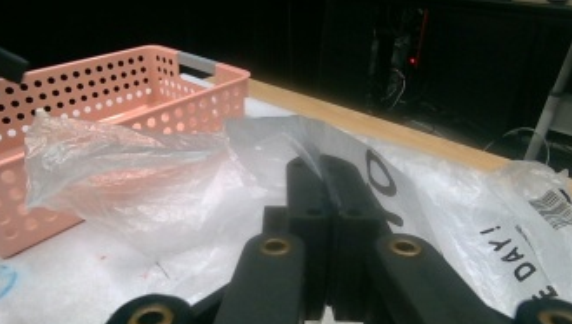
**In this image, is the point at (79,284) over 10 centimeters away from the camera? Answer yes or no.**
yes

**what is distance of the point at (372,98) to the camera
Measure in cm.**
180.0 centimeters

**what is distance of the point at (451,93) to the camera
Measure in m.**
1.774 meters

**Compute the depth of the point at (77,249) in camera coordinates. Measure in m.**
0.305 meters

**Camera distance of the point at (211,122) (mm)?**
410 millimeters

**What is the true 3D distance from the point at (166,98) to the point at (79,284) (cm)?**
33.1 centimeters

